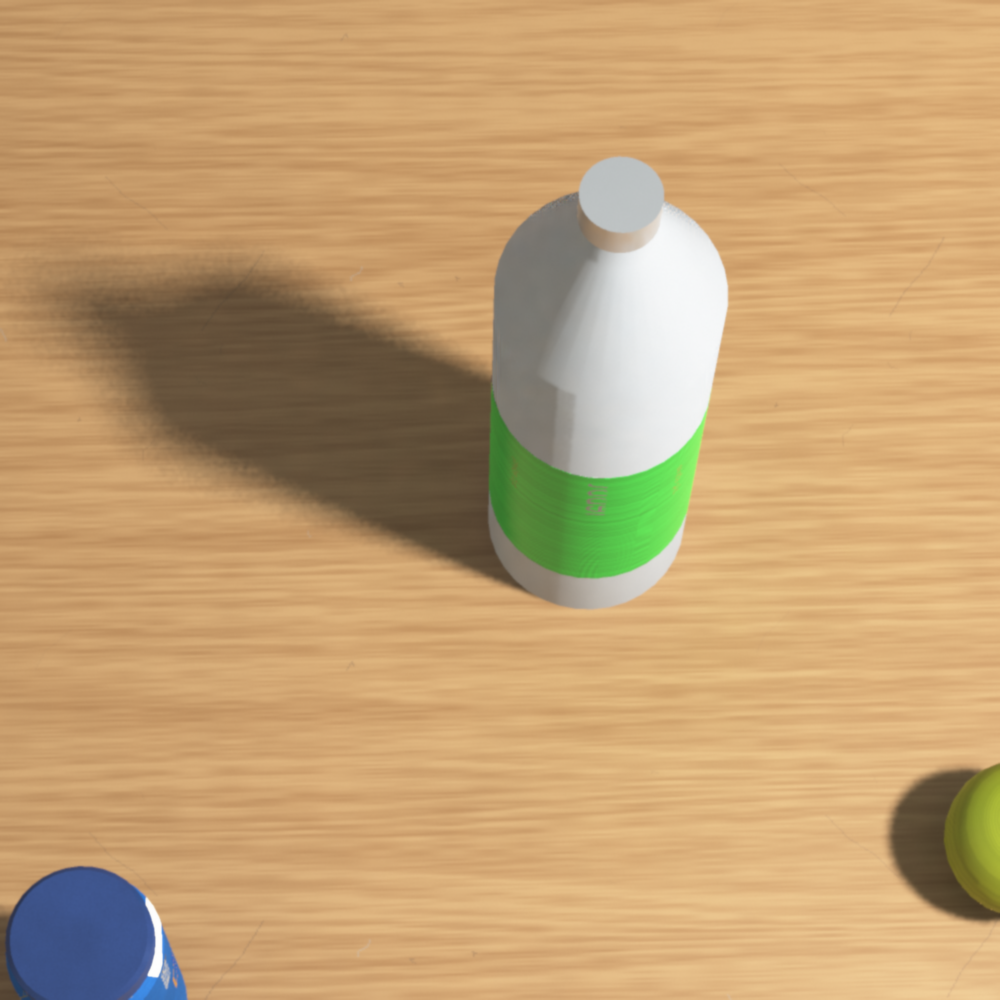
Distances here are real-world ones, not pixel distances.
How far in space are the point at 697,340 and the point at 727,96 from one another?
342 millimetres

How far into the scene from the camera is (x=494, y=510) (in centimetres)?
126.8

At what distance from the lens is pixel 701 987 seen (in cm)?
123.6

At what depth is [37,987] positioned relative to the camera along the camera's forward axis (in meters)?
1.103

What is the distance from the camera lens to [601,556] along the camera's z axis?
1.236 meters

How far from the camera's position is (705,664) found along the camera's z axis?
128.9cm

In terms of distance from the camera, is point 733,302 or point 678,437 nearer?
point 678,437

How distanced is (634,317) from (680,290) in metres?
0.021

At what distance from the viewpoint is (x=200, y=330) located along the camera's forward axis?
4.415 ft

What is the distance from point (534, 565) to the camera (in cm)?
126.7

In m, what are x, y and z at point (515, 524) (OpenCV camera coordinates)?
(0.007, 0.010, 1.242)

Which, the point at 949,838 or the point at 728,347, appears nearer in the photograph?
the point at 949,838

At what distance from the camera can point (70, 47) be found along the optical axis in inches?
55.11

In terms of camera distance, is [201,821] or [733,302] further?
[733,302]

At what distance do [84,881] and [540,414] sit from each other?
24.9 centimetres

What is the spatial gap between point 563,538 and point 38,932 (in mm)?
274

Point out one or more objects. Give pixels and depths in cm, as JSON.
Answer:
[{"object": "jar", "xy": [89, 941], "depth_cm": 110.9}]

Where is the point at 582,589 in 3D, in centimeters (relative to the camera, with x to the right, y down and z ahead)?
(3.6, 3.9, 127.4)
